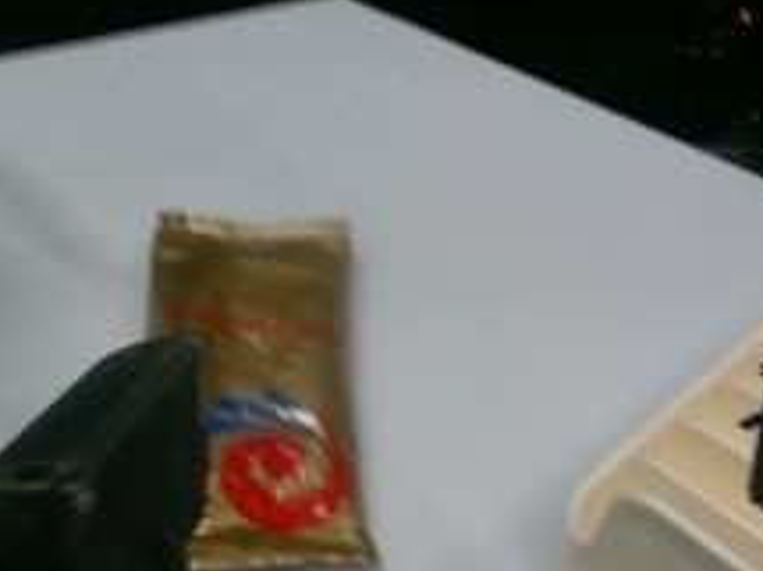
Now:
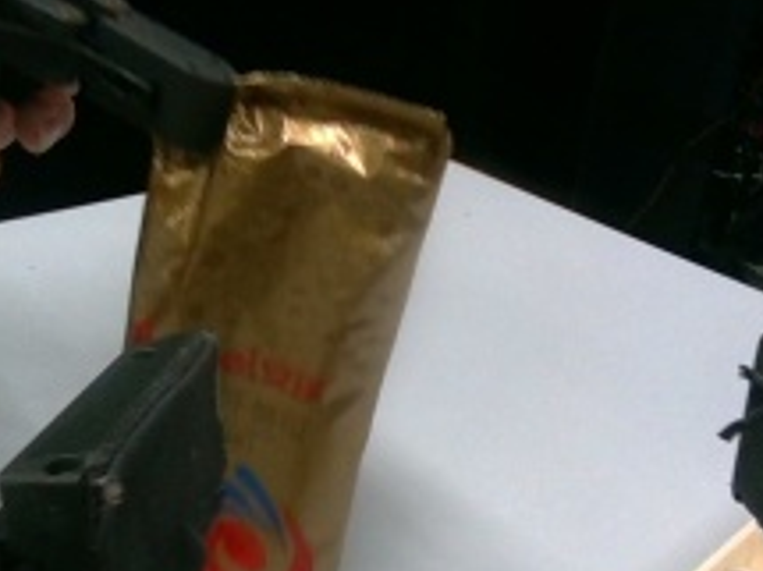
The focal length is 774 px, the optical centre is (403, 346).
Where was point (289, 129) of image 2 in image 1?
moved
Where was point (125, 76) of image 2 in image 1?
moved
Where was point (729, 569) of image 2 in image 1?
[680, 423]
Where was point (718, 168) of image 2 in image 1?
[675, 42]
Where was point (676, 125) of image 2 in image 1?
out of view
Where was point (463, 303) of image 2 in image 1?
[412, 166]
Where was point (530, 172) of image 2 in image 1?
[483, 42]
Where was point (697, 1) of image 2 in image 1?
out of view
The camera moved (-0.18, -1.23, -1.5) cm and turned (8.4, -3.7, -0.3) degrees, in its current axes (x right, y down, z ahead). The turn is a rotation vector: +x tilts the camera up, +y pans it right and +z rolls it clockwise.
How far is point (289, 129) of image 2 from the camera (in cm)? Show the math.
Match in image 1: it moved, so can't triangulate
Estimated depth ≈ 20.8 cm
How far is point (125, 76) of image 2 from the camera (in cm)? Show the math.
Match in image 1: it moved, so can't triangulate
Estimated depth ≈ 20.8 cm
